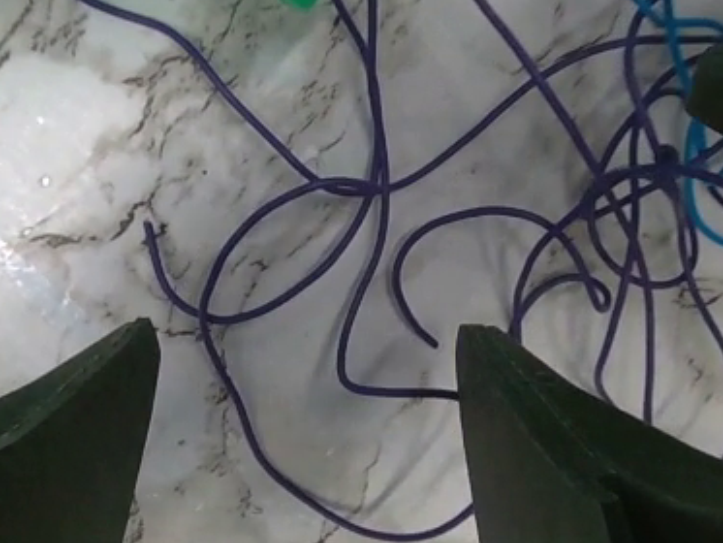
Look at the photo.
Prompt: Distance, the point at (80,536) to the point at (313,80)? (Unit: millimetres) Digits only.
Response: 103

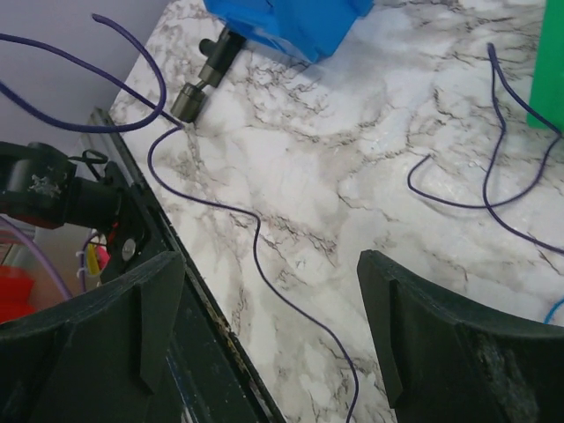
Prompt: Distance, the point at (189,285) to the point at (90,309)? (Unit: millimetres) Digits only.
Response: 275

